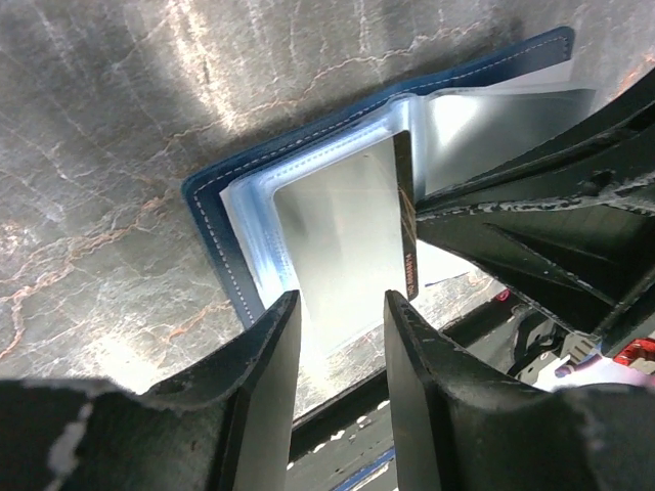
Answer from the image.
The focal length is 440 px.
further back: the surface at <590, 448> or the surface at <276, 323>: The surface at <276, 323>
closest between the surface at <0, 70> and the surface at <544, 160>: The surface at <0, 70>
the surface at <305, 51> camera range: 13.3 centimeters
